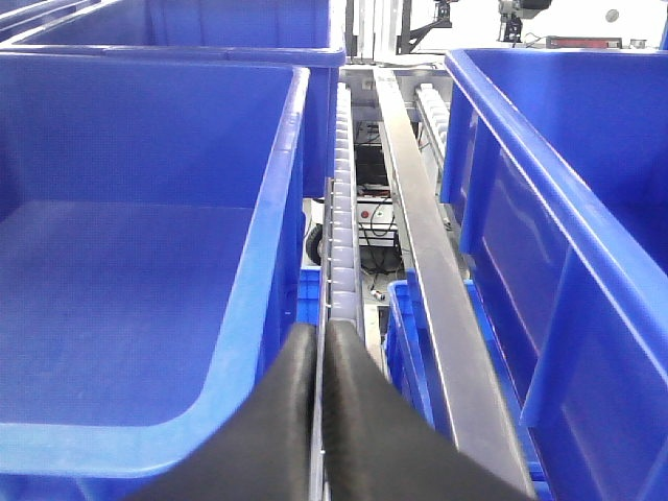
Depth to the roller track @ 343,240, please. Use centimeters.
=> 55.1 centimeters
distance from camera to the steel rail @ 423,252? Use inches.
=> 17.3 inches
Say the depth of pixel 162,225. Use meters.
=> 0.534 meters
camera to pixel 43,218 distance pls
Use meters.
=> 0.541 meters
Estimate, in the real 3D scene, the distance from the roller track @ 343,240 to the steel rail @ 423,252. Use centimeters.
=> 12.7 centimeters
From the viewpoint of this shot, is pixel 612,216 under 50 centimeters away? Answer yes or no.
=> Yes
